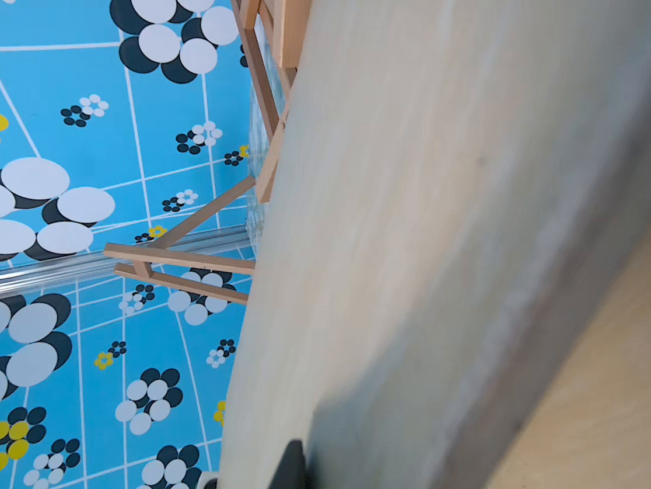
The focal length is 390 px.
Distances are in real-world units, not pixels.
dist the spot at (184, 81) to the spot at (38, 443) - 62.7cm.
viewer distance to the spot at (38, 443) - 68.2cm.
d(the spot at (176, 421), the spot at (544, 478)) - 70.5cm.
the spot at (184, 81) z-depth - 64.2cm.
farther from viewpoint the spot at (176, 421) vs the spot at (317, 465) - The spot at (176, 421).
